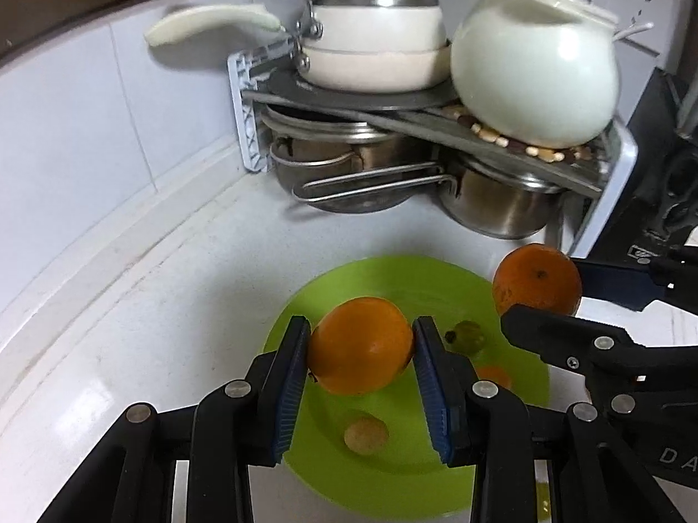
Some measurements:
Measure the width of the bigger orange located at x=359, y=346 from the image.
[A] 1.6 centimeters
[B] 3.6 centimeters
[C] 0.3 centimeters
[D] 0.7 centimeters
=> [B] 3.6 centimeters
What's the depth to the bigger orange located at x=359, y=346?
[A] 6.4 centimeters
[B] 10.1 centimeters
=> [B] 10.1 centimeters
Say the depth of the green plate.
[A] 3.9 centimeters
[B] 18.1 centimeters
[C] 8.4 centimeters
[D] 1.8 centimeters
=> [B] 18.1 centimeters
